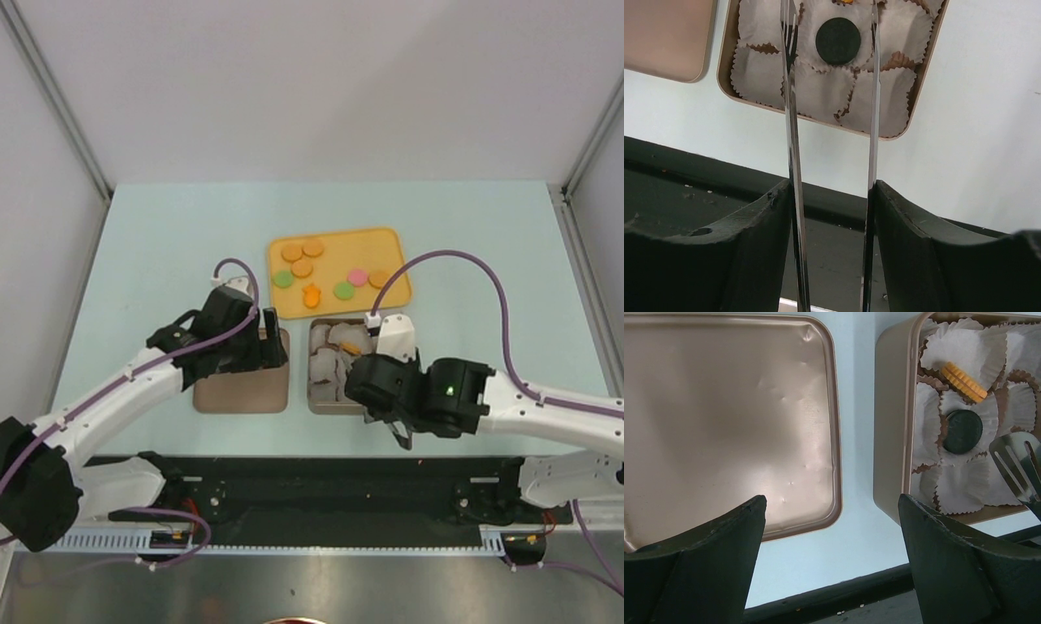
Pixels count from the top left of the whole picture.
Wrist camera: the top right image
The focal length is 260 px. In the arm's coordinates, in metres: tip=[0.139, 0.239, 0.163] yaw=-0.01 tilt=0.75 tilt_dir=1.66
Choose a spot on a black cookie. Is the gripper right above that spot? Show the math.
Black cookie: at (838, 31)
Spot straight below the gripper: (846, 154)
Gap right in the picture ≈ -0.008 m
Gap up in the picture ≈ 0.127 m
Picture right, in the arm's axes = (cos(yaw), sin(yaw)) = (cos(-0.01), sin(-0.01)) = (1.000, -0.010)
Picture up, in the arm's axes = (-sin(yaw), cos(yaw)) = (0.010, 1.000)
Move = gap right × picture right + gap up × picture up = -0.008 × (1.000, -0.010) + 0.127 × (0.010, 1.000) = (-0.007, 0.127) m
New position = tip + move = (0.139, 0.239) + (-0.007, 0.127) = (0.132, 0.366) m
Distance to move = √((-0.007)² + 0.127²) = 0.127 m
Lined up (within 0.02 m)? 0.127 ≥ 0.02, so no
